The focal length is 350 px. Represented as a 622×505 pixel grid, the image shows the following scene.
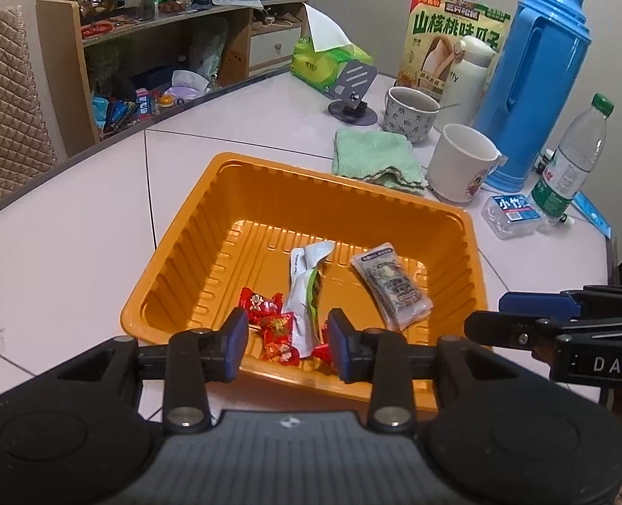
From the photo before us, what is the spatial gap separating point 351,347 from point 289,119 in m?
0.503

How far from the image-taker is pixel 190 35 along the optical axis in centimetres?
112.7

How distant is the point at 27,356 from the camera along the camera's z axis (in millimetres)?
233

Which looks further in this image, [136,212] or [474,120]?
[474,120]

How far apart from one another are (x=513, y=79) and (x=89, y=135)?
3.235 ft

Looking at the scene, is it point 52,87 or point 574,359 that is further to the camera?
point 52,87

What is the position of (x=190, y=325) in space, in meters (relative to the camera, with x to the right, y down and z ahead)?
(-0.103, 0.065, 0.289)

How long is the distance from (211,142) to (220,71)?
86.3 centimetres

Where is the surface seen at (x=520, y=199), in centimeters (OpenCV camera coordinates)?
(31.0, -7.2, 45.2)

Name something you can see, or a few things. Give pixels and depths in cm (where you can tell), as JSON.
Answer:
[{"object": "orange plastic tray", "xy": [252, 196], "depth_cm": 36.3}, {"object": "white mug", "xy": [460, 165], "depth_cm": 41.2}, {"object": "green cloth", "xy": [375, 158], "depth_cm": 45.8}, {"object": "blue thermos", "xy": [531, 82], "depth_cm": 38.2}, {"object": "snack box", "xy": [455, 40]}, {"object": "white-and-green snack bag", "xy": [306, 281], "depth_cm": 30.6}]

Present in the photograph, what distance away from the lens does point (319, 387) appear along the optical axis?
0.693ft

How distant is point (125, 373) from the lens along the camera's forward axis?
0.076m

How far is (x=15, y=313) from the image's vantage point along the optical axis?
254mm

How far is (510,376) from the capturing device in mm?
71

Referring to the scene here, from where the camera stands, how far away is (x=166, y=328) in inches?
10.04

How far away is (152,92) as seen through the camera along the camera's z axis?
97.0 centimetres

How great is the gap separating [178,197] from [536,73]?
0.505 metres

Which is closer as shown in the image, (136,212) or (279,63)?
(136,212)
